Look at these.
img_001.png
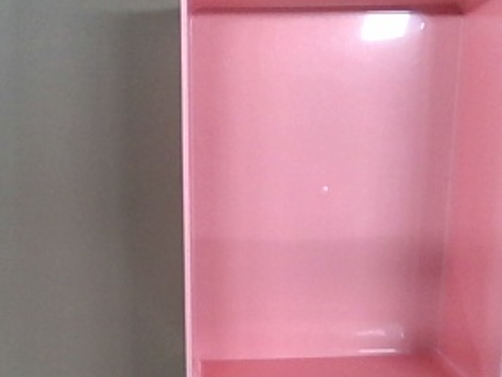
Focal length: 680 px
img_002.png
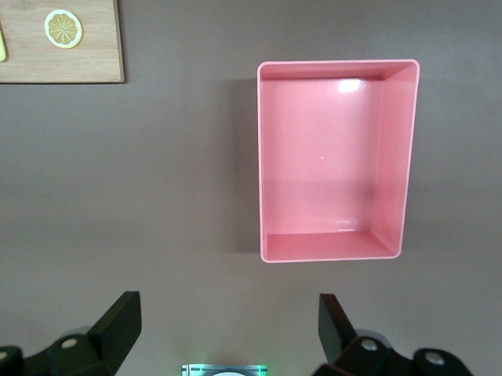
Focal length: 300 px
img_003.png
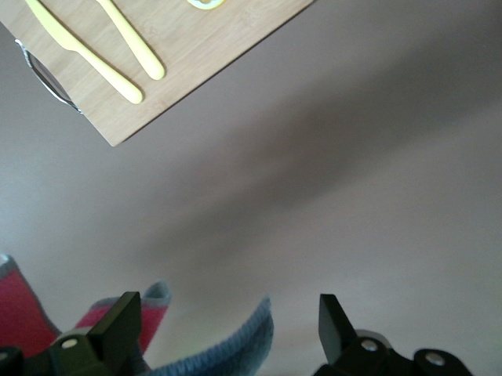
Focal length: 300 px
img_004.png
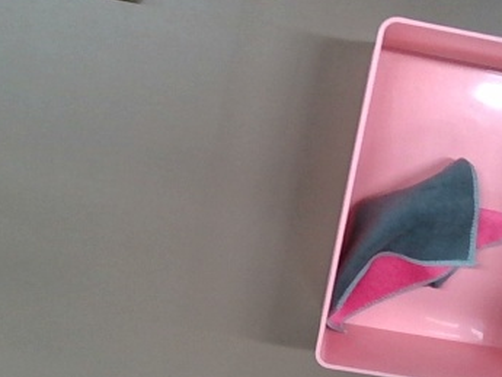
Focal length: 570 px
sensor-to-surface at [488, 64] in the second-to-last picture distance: 33.0 cm
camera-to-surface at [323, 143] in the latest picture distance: 59.2 cm
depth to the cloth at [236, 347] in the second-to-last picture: 16.6 cm
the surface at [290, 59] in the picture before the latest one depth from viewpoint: 35.9 cm
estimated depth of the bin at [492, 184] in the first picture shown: 54.2 cm
